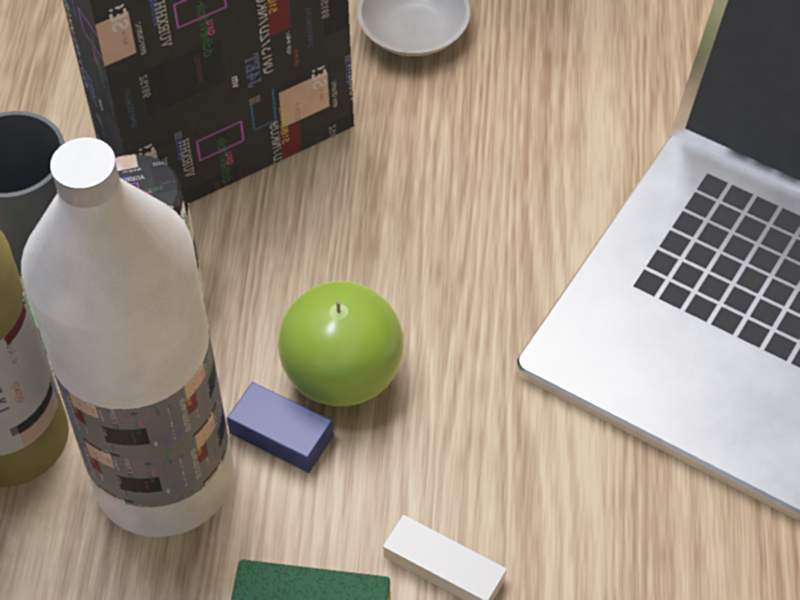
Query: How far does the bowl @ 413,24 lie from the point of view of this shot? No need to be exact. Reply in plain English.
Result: About 1262 mm from the camera.
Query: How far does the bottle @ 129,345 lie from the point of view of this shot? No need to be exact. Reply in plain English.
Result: About 854 mm from the camera.
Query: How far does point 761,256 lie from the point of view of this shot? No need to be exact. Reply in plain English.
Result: About 1131 mm from the camera.
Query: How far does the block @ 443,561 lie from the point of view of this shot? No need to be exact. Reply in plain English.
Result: About 1006 mm from the camera.
